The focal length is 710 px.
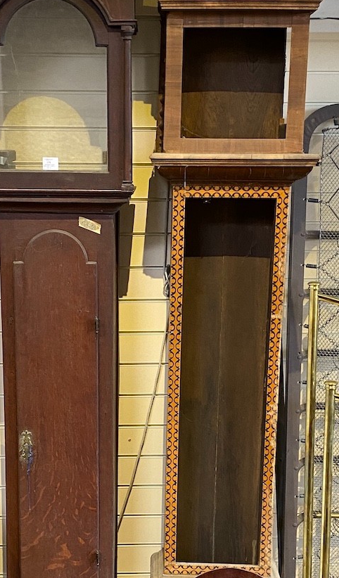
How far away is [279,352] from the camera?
6.61 feet

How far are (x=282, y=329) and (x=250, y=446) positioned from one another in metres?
0.46

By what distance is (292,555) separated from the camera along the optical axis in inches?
95.0

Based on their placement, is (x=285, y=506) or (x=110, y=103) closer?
(x=110, y=103)

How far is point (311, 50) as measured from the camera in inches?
93.2

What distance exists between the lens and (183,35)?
1.92 m

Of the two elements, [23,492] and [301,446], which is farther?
[301,446]

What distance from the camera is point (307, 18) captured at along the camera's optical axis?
1.91 metres

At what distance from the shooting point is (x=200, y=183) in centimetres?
193

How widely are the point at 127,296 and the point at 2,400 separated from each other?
0.52m

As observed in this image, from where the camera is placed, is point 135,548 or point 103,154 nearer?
point 103,154

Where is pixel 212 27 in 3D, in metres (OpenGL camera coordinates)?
(0.11, 0.67, -1.91)

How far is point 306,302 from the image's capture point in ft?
8.14

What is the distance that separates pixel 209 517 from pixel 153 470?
0.24 meters

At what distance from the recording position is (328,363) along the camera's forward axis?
8.13ft

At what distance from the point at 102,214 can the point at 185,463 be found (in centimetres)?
82

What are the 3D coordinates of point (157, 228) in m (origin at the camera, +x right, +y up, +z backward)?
(-0.04, 0.18, -2.23)

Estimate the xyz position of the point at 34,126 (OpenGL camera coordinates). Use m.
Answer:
(-0.36, 0.43, -1.94)

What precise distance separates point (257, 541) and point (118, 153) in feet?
3.88

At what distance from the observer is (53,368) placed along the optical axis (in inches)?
77.8

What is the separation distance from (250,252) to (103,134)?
0.55 meters
